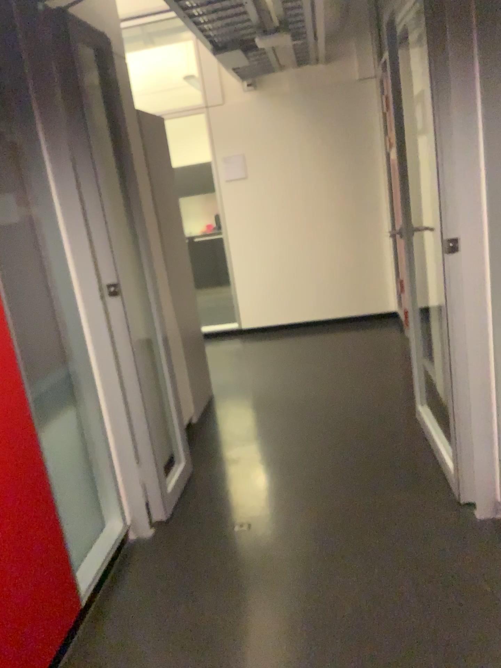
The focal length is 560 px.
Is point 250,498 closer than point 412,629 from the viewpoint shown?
No

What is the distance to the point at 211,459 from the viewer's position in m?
3.00

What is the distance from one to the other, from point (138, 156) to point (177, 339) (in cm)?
109

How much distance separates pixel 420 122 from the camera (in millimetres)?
2811

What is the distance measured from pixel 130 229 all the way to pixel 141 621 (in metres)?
1.60

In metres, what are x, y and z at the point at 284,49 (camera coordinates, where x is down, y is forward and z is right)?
(-1.82, 3.69, 0.23)

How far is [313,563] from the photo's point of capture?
206cm

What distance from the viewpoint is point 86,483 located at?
225 cm

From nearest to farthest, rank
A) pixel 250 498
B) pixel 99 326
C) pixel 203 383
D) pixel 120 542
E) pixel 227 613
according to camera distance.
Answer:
pixel 227 613
pixel 99 326
pixel 120 542
pixel 250 498
pixel 203 383

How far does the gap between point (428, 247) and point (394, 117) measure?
71cm

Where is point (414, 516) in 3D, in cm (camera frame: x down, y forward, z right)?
(76, 225, 66)

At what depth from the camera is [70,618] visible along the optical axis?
6.11 feet

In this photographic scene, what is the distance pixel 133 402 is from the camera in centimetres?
235

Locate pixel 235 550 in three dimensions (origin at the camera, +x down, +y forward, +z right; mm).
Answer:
(880, 2205, -57)

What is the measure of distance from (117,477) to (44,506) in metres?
0.60

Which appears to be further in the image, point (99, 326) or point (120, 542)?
point (120, 542)

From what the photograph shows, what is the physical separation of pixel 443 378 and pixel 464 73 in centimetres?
123

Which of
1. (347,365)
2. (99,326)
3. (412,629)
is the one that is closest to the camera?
(412,629)

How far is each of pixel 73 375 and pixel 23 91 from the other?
3.45ft

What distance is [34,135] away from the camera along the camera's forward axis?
2000 mm

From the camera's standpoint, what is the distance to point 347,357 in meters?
4.37

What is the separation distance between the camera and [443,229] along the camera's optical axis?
2.00m

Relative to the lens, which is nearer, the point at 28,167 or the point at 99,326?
the point at 28,167
